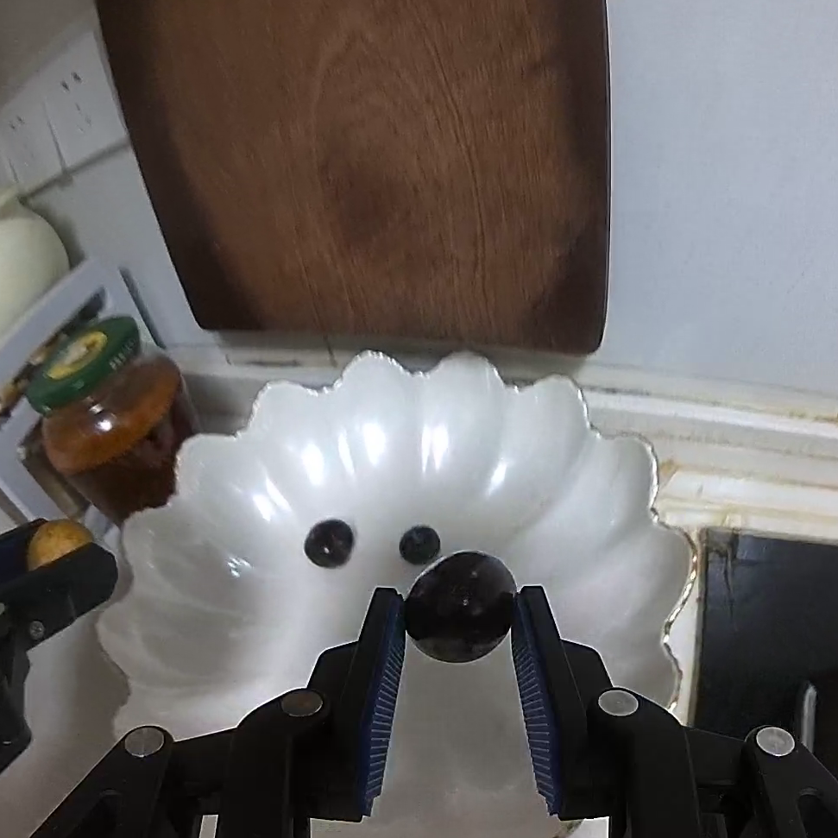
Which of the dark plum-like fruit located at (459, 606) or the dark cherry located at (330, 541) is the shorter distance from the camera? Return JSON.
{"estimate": "dark plum-like fruit"}
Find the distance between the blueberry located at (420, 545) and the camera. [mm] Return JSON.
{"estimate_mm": 285}
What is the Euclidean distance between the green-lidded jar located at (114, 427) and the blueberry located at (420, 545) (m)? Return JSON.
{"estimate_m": 0.186}
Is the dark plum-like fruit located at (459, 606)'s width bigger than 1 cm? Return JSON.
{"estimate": true}
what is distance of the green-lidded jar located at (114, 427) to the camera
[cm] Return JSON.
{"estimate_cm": 25.3}
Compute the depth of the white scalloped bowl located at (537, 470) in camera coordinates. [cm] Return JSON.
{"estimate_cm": 29.9}
